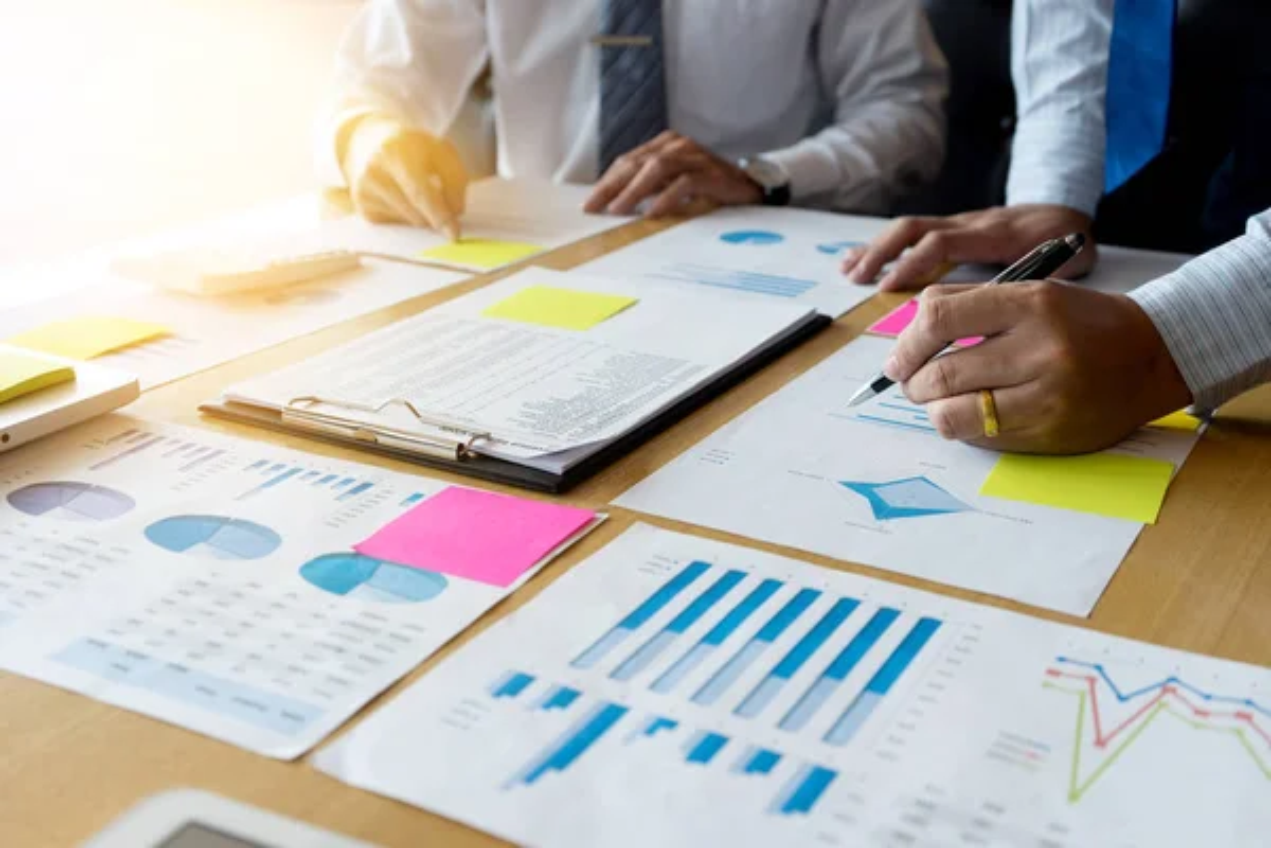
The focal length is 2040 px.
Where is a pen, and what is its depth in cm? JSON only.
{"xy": [1015, 272], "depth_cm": 95.1}
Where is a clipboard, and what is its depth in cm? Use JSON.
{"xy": [467, 439], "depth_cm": 87.1}
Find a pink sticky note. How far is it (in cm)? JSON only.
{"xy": [475, 535], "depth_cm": 80.9}
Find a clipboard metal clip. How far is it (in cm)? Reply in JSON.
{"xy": [382, 431], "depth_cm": 88.5}
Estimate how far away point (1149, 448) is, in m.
0.90
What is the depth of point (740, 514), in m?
0.83
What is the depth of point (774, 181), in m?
1.39
